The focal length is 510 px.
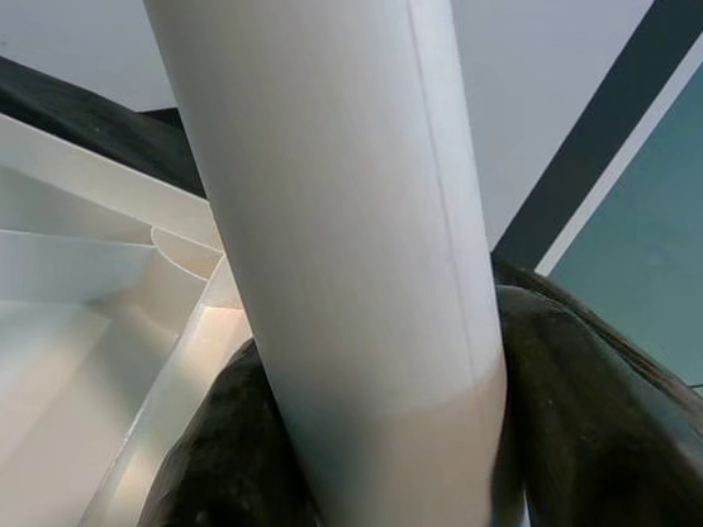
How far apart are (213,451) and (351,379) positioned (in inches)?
0.72

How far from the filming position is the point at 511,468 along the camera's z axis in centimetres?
6.8

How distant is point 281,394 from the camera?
2.57 inches

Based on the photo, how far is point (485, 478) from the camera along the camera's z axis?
0.067 meters

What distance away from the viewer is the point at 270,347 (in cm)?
6.3

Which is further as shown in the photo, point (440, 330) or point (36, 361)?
point (36, 361)

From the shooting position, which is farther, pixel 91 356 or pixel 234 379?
pixel 91 356

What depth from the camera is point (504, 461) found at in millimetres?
68

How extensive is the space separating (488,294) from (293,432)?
0.031 meters

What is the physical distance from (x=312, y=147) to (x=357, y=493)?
0.045m

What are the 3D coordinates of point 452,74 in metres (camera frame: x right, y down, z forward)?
(0.012, -0.022, 0.060)

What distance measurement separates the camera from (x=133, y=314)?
22.3 centimetres

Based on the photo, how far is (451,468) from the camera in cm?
6.5

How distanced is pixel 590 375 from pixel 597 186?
1.826 ft

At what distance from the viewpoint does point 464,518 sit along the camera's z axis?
2.66 inches

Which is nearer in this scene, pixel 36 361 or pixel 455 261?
pixel 455 261

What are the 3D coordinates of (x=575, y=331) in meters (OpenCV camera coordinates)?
(0.029, 0.009, 0.067)

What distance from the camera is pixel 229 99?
0.055 metres

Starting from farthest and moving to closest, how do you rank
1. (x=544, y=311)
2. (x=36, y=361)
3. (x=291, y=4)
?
(x=36, y=361) → (x=544, y=311) → (x=291, y=4)

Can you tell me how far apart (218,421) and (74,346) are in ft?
0.542

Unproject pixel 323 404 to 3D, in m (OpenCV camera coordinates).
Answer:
(-0.003, 0.017, 0.063)

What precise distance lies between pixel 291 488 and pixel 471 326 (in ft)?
0.105

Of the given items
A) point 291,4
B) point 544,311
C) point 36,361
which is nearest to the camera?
point 291,4
